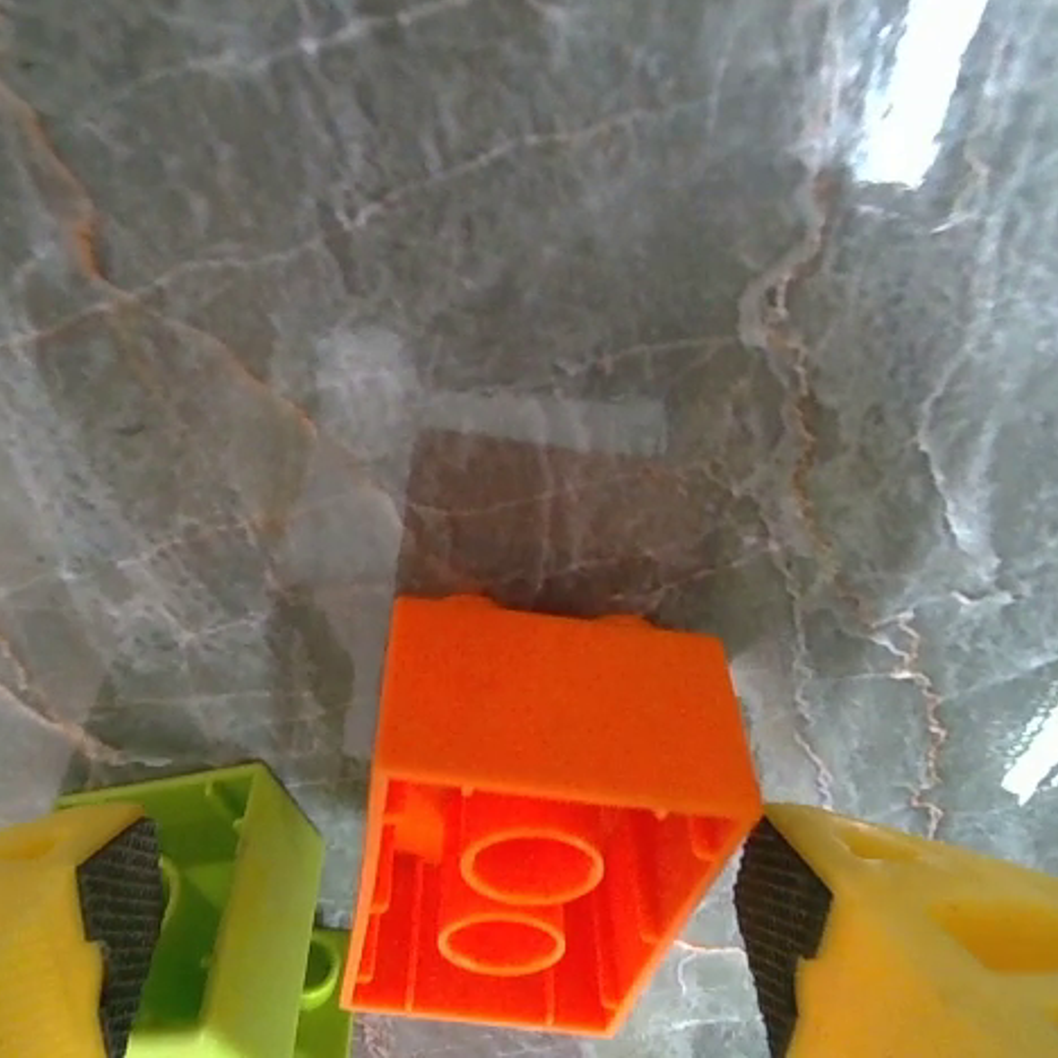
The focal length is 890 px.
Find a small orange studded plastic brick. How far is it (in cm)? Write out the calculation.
Position in the image: (552, 821)
Edges: (371, 797), (741, 847)
Size in pixels = √((741 - 371)² + (847 - 797)²) = 373 px
True size ≈ 3.1 cm
Distance = focal length × true size / size in pixels = 890 × 3.1 / 373 = 7.4 cm
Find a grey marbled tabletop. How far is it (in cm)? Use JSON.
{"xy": [389, 245], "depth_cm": 6.6}
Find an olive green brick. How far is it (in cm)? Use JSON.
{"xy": [243, 912], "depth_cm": 9.8}
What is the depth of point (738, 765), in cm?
7.4
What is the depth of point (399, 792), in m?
0.078
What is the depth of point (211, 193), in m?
0.064
